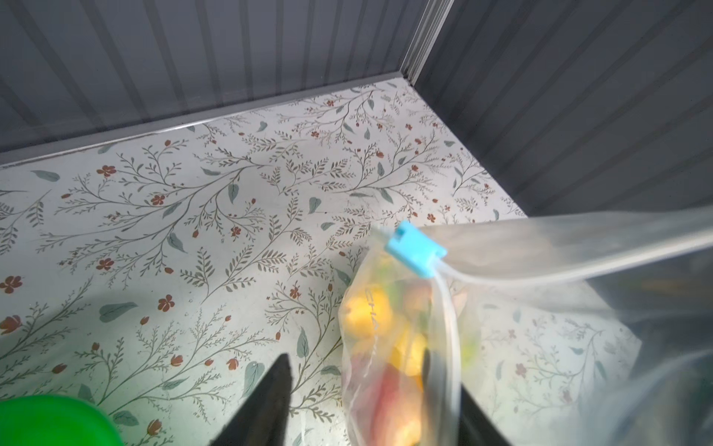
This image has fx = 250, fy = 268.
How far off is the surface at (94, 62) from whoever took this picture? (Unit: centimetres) 31.4 centimetres
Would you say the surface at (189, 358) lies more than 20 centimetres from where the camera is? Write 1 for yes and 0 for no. 1
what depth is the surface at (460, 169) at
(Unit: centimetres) 53.0 centimetres
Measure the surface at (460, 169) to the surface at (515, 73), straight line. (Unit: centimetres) 20.2 centimetres
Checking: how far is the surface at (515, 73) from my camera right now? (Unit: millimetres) 500 millimetres
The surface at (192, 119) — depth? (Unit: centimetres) 40.6 centimetres
